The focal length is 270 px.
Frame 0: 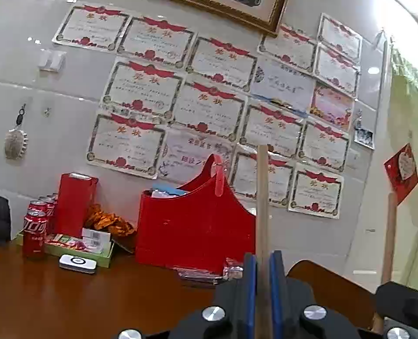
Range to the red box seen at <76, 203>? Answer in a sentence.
It's about 76.6 centimetres away.
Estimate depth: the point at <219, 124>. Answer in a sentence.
The point at <219, 124> sits about 101.1 centimetres away.
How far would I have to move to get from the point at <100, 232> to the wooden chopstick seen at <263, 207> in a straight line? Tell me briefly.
Close to 76.0 centimetres.
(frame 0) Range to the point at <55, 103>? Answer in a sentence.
It's roughly 86.8 centimetres from the lens.
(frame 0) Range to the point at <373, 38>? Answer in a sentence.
It's about 119.6 centimetres away.
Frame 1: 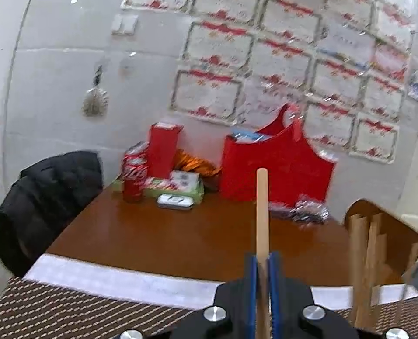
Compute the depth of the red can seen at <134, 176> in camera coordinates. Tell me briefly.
75.1 centimetres or so.
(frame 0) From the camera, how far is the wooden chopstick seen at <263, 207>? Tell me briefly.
13.9 centimetres from the camera.
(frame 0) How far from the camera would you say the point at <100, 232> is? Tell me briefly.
77.9 centimetres, roughly.
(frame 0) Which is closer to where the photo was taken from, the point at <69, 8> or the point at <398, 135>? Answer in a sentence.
The point at <69, 8> is closer.
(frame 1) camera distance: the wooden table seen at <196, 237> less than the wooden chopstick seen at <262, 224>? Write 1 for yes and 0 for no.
0
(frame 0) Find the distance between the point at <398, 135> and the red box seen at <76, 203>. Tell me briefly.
Roughly 165.9 centimetres in a straight line.
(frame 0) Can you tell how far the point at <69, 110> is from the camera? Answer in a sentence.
The camera is 88.2 centimetres from the point at <69, 110>.
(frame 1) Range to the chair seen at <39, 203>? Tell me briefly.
55.7 centimetres, roughly.
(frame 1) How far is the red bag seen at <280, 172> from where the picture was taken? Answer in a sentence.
It's about 91.3 centimetres away.
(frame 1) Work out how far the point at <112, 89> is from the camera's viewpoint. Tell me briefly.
Estimated at 101.4 centimetres.
